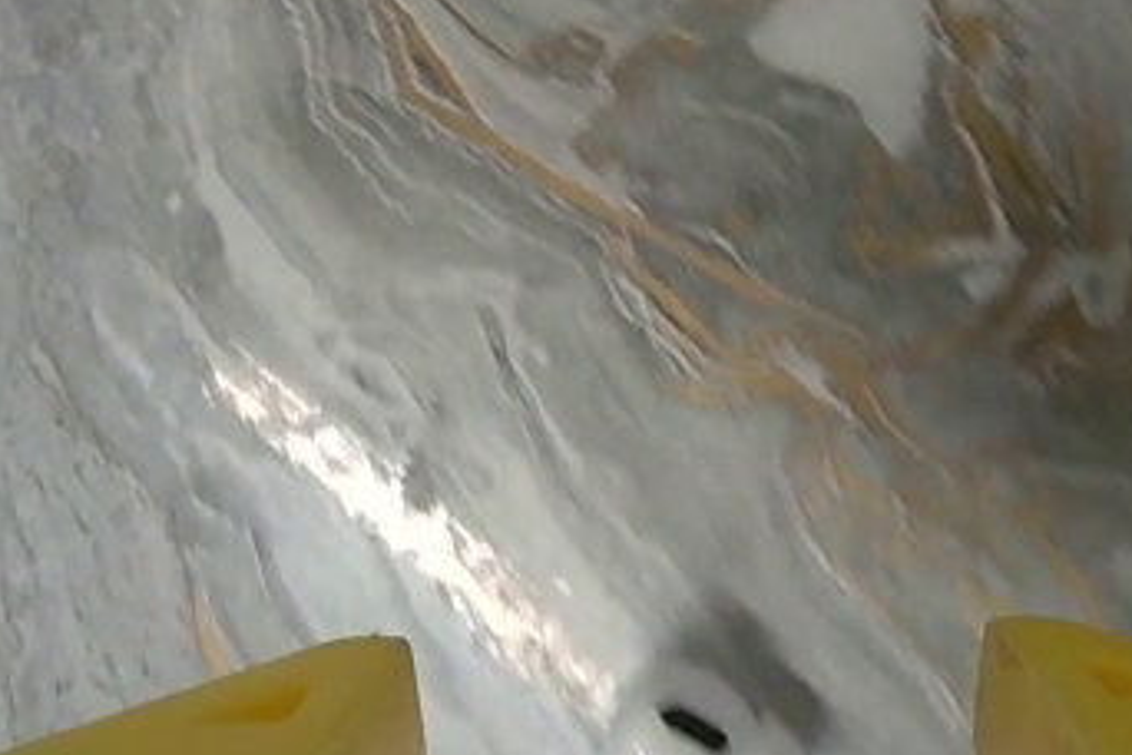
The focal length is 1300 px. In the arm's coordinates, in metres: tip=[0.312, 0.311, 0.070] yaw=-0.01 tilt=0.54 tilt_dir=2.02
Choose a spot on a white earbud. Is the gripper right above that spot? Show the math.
White earbud: pixel (696, 753)
Going straight down, the gripper lands at: (818, 529)
Error right in the image ≈ -0.011 m
Error up in the image ≈ -0.021 m
Image right, in the arm's axes = (cos(yaw), sin(yaw)) = (cos(-0.01), sin(-0.01)) = (1.000, -0.010)
Image up, in the arm's axes = (-sin(yaw), cos(yaw)) = (0.010, 1.000)
Move = error right × image right + error up × image up = -0.011 × (1.000, -0.010) + (-0.021) × (0.010, 1.000) = (-0.011, -0.021) m
Goal = tip + move = (0.312, 0.311) + (-0.011, -0.021) = (0.301, 0.290) m
Distance to move = √((-0.011)² + (-0.021)²) = 0.024 m
Lined up (within 0.02 m)? 0.024 ≥ 0.02, so no
